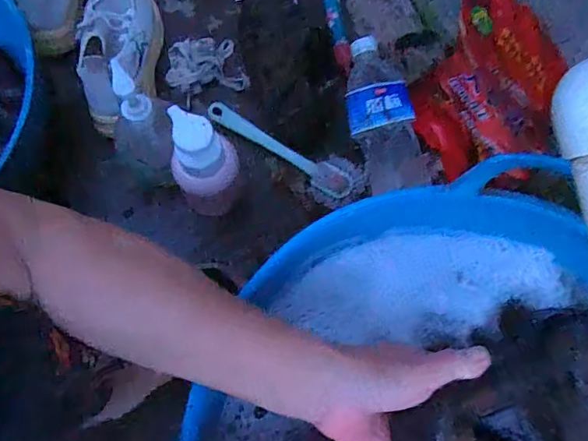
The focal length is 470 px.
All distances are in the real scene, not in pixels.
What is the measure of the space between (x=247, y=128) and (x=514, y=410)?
391 mm

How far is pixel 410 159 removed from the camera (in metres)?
0.550

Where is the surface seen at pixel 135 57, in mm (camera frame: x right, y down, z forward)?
(-193, -199, 556)

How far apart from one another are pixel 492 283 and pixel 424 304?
0.201 feet

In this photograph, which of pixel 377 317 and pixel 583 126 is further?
pixel 377 317

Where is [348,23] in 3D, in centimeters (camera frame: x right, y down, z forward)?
(7.4, -26.7, 62.2)

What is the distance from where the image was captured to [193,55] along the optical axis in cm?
57.4

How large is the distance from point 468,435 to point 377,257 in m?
0.157

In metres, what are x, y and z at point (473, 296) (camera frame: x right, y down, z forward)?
(0.152, 0.064, 0.403)

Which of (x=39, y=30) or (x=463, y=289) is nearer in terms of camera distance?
(x=463, y=289)

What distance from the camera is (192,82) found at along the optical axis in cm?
58.5

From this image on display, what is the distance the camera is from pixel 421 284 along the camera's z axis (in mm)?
408

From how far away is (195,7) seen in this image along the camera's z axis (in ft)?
2.096

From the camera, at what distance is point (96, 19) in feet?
1.827

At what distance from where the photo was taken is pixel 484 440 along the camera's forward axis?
0.966ft

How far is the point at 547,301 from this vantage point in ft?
1.318

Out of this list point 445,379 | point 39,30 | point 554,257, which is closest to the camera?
point 445,379

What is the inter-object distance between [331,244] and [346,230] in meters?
0.021

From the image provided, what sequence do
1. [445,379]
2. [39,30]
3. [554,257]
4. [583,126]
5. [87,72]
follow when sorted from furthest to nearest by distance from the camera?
1. [39,30]
2. [87,72]
3. [554,257]
4. [445,379]
5. [583,126]

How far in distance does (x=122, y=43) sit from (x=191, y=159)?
238mm

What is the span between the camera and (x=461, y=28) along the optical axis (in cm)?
57.8

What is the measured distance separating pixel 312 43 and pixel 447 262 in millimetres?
307

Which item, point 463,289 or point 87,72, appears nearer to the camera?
point 463,289
